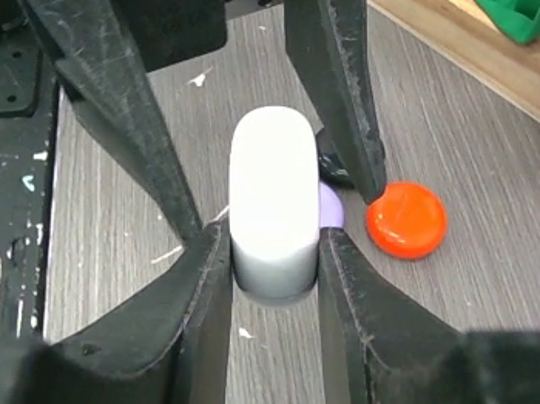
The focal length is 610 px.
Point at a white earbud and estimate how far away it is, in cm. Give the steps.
Position in the image: (273, 182)
Edges: (273, 107), (273, 304)
Size in the image = 304 - 107 = 197 px
Physical size ≈ 4.6 cm
Distance from the camera = focal length × physical size / size in the image = 610 × 4.6 / 197 = 14.2 cm
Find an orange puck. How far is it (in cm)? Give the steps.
Position in the image: (408, 219)
Edges: (383, 250), (432, 193)
Size in the image = √((432 - 383)² + (250 - 193)²) = 75 px
Physical size ≈ 4.8 cm
Distance from the camera = focal length × physical size / size in the image = 610 × 4.8 / 75 = 39.0 cm
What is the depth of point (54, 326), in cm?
34.7
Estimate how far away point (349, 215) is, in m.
0.39
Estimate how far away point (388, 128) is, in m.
0.43
